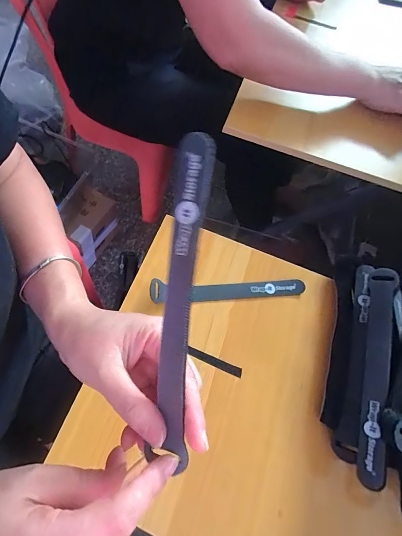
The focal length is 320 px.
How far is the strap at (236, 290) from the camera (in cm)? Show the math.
Edges: (148, 290), (304, 290)
Actual span ~ 18.5 cm
Span in the image = 304 - 148 = 156 px
Distance = focal length * actual span / span in the image = 320 * 18.5 / 156 = 37.9 cm
